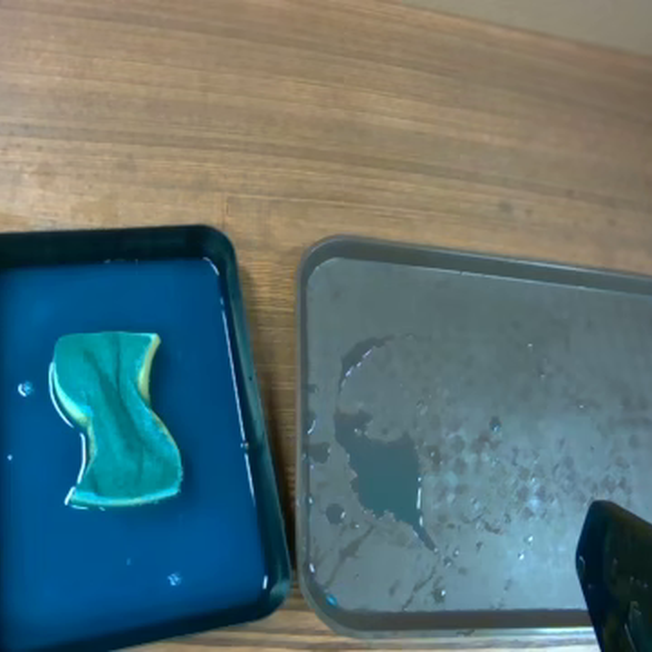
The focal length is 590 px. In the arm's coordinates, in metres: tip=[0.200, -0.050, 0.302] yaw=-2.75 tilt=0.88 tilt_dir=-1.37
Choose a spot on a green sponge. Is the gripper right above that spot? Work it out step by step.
Green sponge: at (102, 361)
Spot straight below the gripper: (178, 566)
Error right in the picture ≈ -0.061 m
Error up in the picture ≈ 0.125 m
Picture right, in the arm's axes = (cos(yaw), sin(yaw)) = (cos(-2.75), sin(-2.75)) = (-0.924, -0.382)
Picture up, in the arm's axes = (-sin(yaw), cos(yaw)) = (0.382, -0.924)
Move = error right × picture right + error up × picture up = -0.061 × (-0.924, -0.382) + 0.125 × (0.382, -0.924) = (0.104, -0.092) m
New position = tip + move = (0.200, -0.050) + (0.104, -0.092) = (0.304, -0.142) m
Distance to move = √(0.104² + (-0.092)²) = 0.139 m
Lined up (within 0.02 m)? 0.139 ≥ 0.02, so no
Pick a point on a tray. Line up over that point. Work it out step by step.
Tray: at (517, 386)
Spot straight below the gripper: (178, 566)
Error right in the picture ≈ 0.267 m
Error up in the picture ≈ 0.142 m
Picture right, in the arm's axes = (cos(yaw), sin(yaw)) = (cos(-2.75), sin(-2.75)) = (-0.924, -0.382)
Picture up, in the arm's axes = (-sin(yaw), cos(yaw)) = (0.382, -0.924)
Move = error right × picture right + error up × picture up = 0.267 × (-0.924, -0.382) + 0.142 × (0.382, -0.924) = (-0.192, -0.233) m
New position = tip + move = (0.200, -0.050) + (-0.192, -0.233) = (0.008, -0.283) m
Distance to move = √((-0.192)² + (-0.233)²) = 0.302 m
Lined up before the move (within 0.02 m)? 0.302 ≥ 0.02, so no
